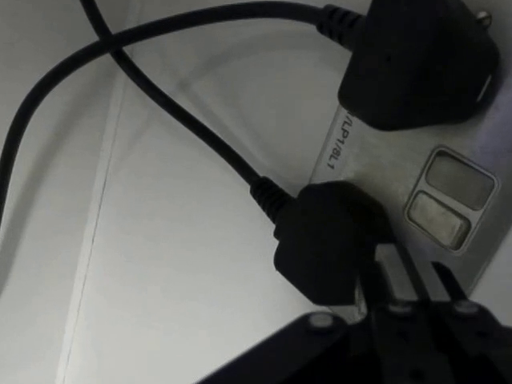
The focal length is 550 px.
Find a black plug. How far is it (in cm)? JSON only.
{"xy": [424, 62], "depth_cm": 17.9}
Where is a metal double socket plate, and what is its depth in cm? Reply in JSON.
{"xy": [452, 176], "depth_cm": 20.2}
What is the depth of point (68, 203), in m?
0.367
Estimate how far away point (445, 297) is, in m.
0.152
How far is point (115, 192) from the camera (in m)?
0.364
